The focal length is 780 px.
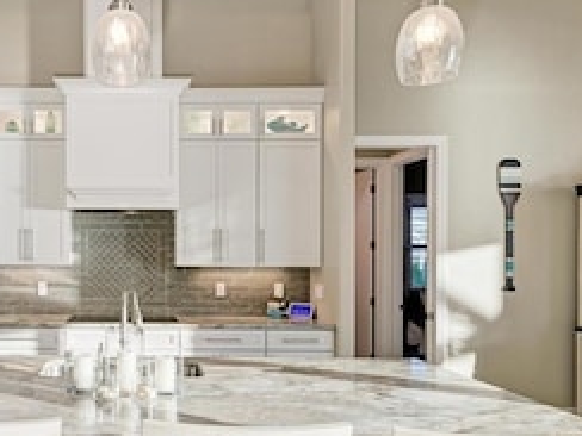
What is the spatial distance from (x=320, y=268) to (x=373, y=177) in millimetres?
2422

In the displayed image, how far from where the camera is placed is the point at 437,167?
619 centimetres

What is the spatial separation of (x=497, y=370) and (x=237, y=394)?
4010 millimetres

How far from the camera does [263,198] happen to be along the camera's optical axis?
18.6ft

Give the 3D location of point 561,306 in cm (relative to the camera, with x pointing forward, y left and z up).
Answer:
(630, -191, -66)

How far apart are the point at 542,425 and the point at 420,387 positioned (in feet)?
1.90

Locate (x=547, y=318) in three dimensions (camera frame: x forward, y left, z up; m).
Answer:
(6.28, -1.81, -0.75)

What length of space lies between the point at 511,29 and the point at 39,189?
12.0 feet

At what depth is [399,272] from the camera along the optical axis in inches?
294

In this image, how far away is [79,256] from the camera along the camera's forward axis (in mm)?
5671

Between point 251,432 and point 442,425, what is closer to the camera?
point 251,432

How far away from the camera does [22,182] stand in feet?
17.4

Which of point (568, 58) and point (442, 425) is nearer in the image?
point (442, 425)

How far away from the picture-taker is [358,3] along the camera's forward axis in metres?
6.12

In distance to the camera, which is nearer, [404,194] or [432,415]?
[432,415]

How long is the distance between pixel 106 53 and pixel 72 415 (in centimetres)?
139

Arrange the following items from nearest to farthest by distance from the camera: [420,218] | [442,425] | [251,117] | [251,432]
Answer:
[251,432]
[442,425]
[251,117]
[420,218]

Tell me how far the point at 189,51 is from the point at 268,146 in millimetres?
1014

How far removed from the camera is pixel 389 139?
6109 mm

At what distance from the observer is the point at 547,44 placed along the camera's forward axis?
637 centimetres

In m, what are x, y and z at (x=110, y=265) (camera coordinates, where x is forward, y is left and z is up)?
(5.72, 1.35, -0.36)

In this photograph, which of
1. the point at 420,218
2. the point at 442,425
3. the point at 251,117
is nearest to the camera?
the point at 442,425

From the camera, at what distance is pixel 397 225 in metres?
7.57
